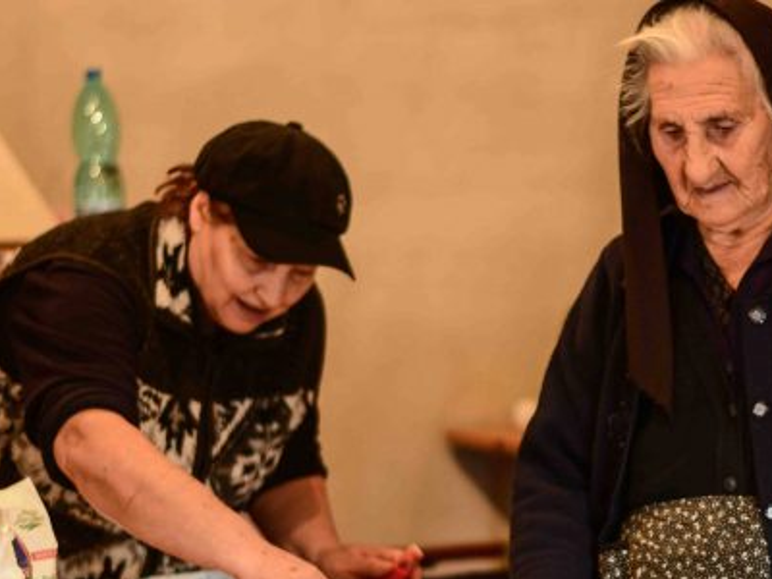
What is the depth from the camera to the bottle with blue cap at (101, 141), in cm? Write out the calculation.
Edges: (95, 67), (99, 213)
Physical size across the line of sight ≈ 39.1 cm
Size in pixels = √((99 - 95)² + (213 - 67)²) = 146 px
Focal length ≈ 2020 px
Depth = focal length × physical size / size in pixels = 2020 × 39.1 / 146 = 541.0 cm
